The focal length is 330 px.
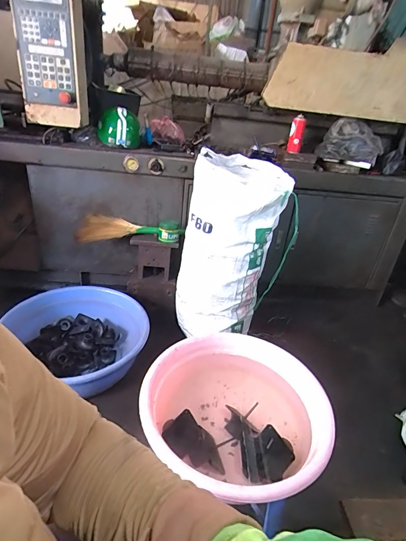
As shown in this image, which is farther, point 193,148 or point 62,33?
point 193,148

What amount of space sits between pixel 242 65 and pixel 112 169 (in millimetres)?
1076

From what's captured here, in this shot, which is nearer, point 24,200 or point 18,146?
point 18,146

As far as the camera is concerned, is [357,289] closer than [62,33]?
No

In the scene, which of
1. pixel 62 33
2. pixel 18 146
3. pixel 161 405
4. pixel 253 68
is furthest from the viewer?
pixel 253 68

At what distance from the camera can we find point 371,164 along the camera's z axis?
1.903 metres

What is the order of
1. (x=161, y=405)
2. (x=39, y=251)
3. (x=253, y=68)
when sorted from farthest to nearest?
(x=253, y=68) → (x=39, y=251) → (x=161, y=405)

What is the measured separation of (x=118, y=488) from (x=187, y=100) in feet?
8.974

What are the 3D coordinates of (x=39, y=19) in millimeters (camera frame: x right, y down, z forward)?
(-668, -1027, 1349)

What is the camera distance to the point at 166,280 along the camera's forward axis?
174.4 centimetres

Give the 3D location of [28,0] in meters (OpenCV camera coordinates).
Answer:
(-0.697, -1.077, 1.314)

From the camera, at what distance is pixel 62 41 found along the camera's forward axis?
1.400m

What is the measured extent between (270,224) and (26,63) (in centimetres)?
126.4

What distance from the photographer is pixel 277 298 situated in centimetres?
209.6

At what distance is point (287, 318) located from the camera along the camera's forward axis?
7.047ft

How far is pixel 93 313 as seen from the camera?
1711mm

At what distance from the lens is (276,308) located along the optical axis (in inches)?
83.71

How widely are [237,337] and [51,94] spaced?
1334 mm

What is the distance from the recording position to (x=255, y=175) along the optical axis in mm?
1568

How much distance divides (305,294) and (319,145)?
886mm

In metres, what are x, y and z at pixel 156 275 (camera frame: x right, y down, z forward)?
(-0.245, 0.029, 1.753)

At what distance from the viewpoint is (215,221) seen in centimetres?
137.7

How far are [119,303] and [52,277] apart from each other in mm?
544
